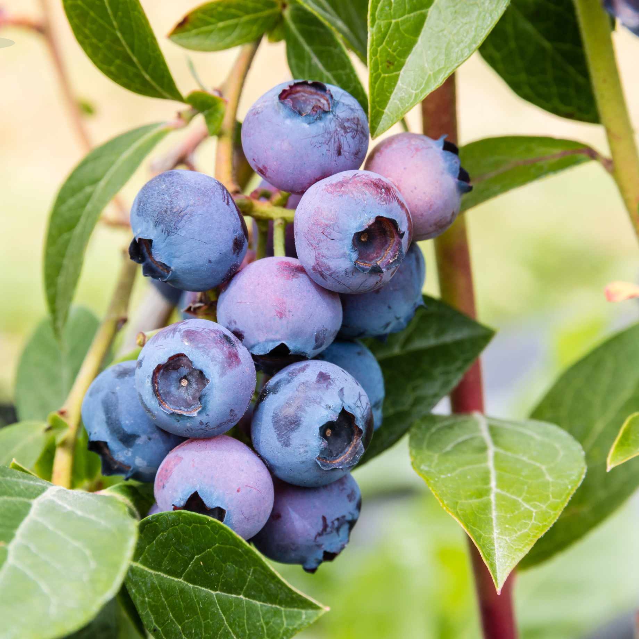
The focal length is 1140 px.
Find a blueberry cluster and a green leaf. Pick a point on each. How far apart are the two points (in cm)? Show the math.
Blueberry cluster: at (278, 323), depth ≈ 13.5 cm
Green leaf: at (88, 210), depth ≈ 17.4 cm
Offset in the image plane ≈ 3.5 cm
Depth offset = 17.4 - 13.5 = 3.9 cm
Distance = √(offset in the image plane² + depth offset²) = √(3.5² + 3.9²) = 5.2 cm
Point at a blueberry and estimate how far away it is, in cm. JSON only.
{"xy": [304, 133], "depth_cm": 13.8}
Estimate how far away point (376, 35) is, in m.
0.14
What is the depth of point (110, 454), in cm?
14.4
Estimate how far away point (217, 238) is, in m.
0.14
